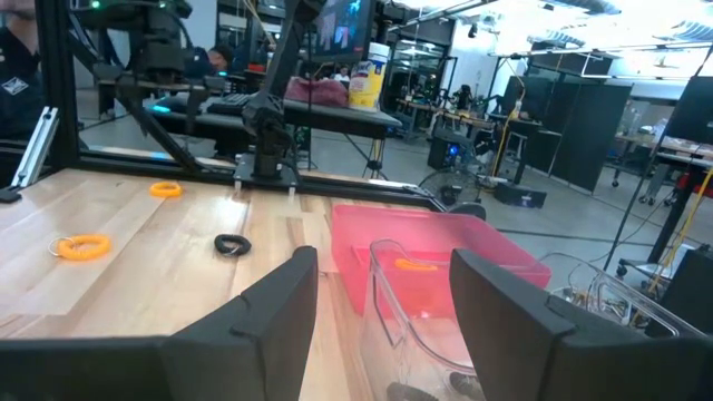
> How should I move, left or right, to get my gripper in line with the black keychain at column 228, row 251? Answer in a sentence.
In this image, the black keychain at column 228, row 251 sits on the gripper's left.
> How far does the camera sit from the black keychain at column 228, row 251? Measure in cm. Answer in a sentence.
The camera sees the black keychain at column 228, row 251 at a depth of 47.6 centimeters.
